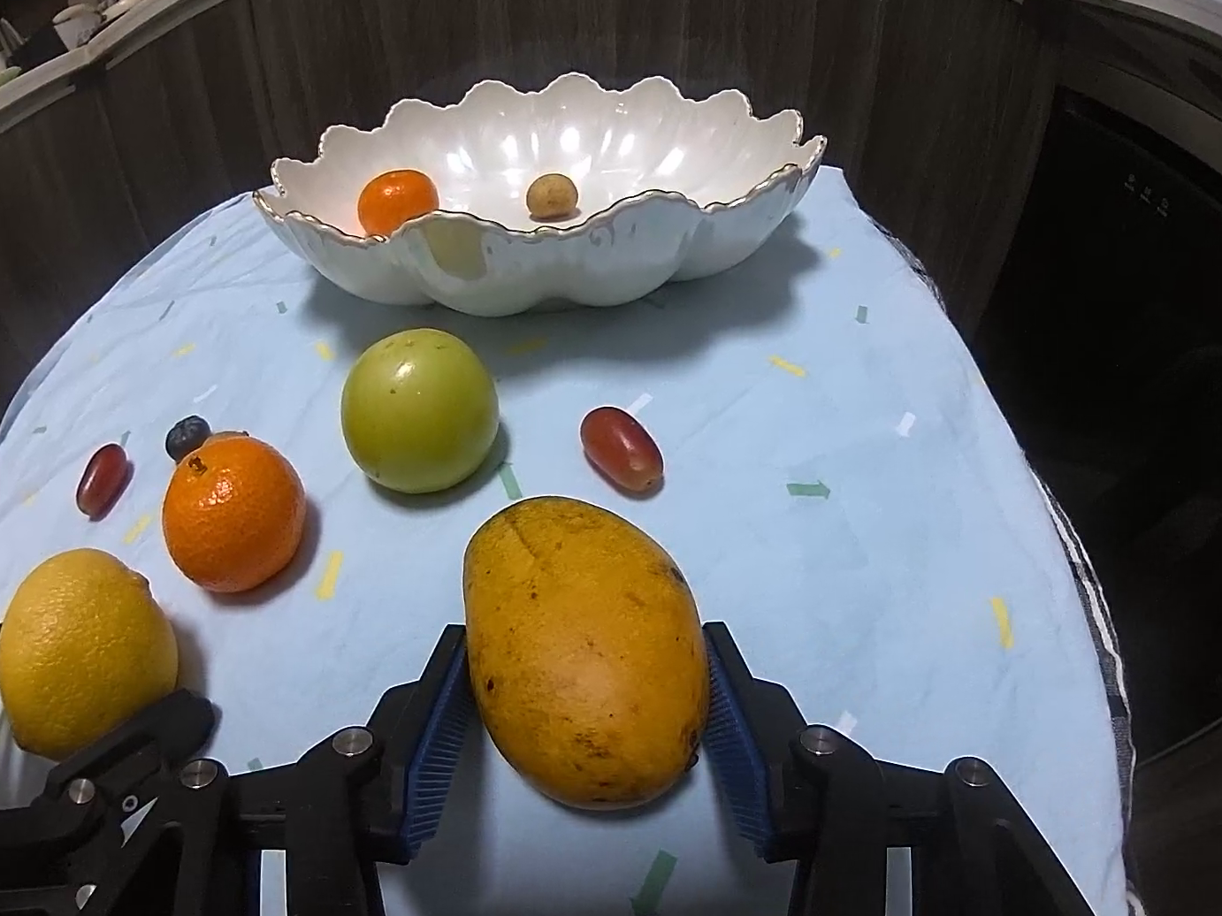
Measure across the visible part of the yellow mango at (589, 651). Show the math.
True size ~ 4.6 cm
Edges: (469, 666), (703, 638)
Size in the image = sqrt((703 - 469)**2 + (666 - 638)**2) = 236 px
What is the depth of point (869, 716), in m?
0.110
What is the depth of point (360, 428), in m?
0.143
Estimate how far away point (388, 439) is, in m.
0.141
